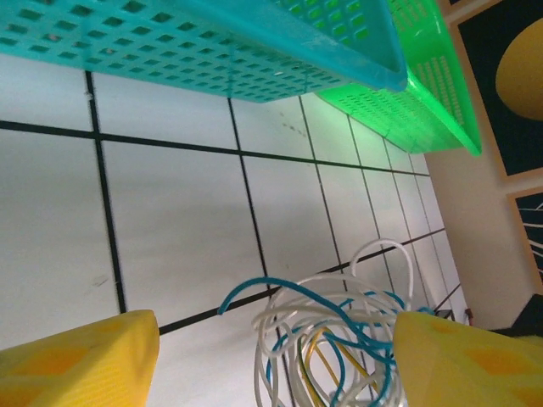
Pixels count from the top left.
- Compared with the teal basket near x=249, y=50, is the green basket near x=422, y=125 closer to the camera or farther from it?
= farther
- The green basket near x=422, y=125 stays put; if you carried the teal basket near x=249, y=50 there, would you move it right or left across the image?
= right
